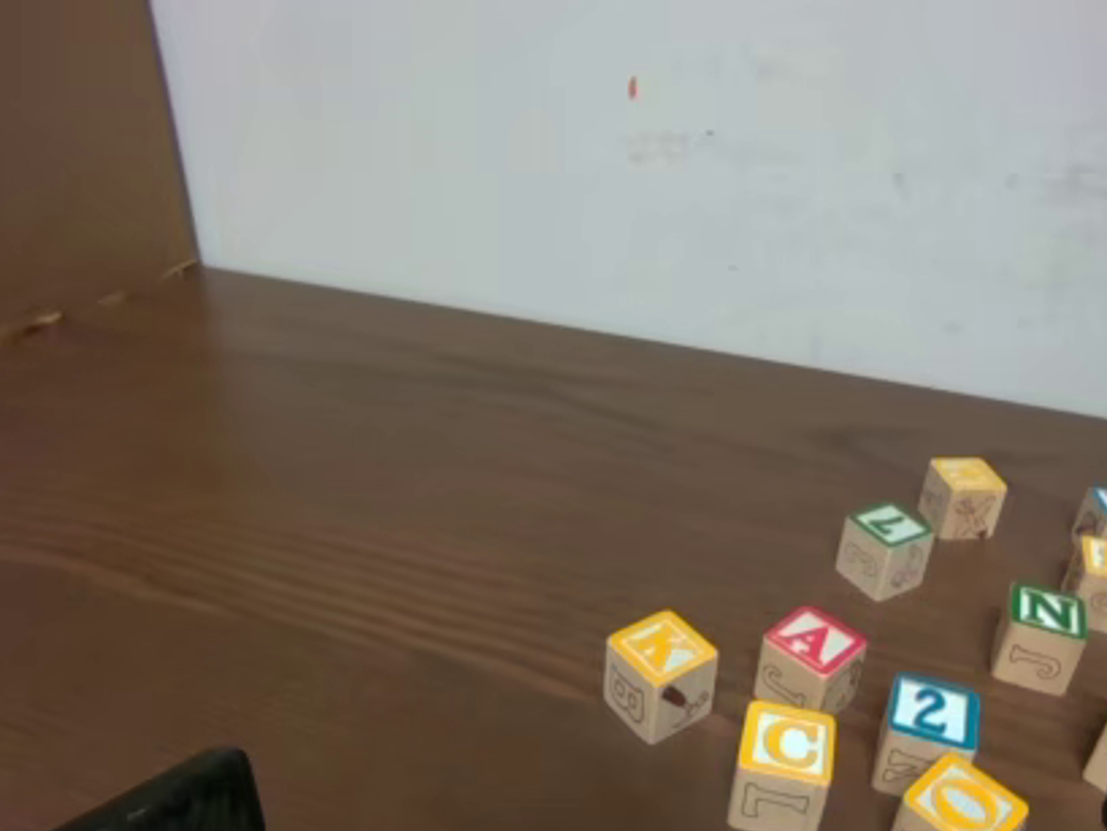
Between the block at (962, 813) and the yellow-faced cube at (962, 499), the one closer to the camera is the block.
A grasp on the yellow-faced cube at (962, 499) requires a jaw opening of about 41 mm.
